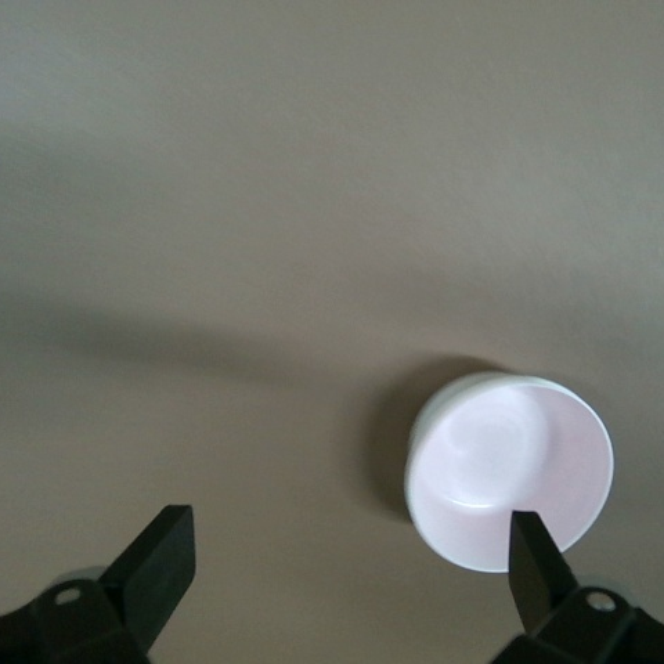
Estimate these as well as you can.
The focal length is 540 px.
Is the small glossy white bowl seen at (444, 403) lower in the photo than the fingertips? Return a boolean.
False.

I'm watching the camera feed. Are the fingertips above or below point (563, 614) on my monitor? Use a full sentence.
In the shot, the fingertips are above point (563, 614).

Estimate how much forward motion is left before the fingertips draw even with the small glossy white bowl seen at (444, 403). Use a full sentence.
Ignoring sideways offset, the small glossy white bowl seen at (444, 403) is ahead of the fingertips along the gripper's axis by 14.0 cm.

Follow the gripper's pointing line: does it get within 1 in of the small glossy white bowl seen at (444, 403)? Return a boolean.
False

